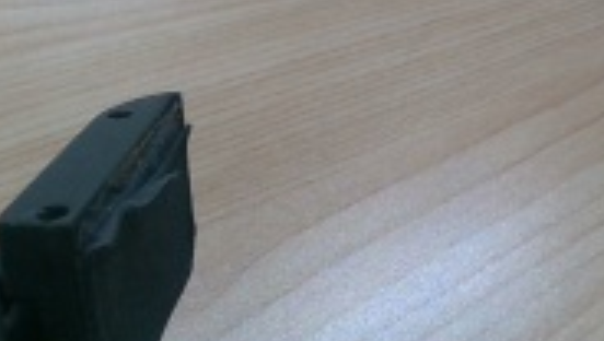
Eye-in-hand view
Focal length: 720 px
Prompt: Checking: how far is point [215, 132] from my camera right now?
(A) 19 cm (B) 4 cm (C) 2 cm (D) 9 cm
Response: A

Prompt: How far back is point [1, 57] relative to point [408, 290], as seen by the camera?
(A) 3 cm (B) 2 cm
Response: A

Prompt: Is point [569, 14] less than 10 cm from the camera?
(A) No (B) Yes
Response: A

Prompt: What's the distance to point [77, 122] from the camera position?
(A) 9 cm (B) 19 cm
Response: B

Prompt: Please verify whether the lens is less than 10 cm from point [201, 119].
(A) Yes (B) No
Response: B

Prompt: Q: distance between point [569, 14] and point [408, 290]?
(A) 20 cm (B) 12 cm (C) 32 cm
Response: B

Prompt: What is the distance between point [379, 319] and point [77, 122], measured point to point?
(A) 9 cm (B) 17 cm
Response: A

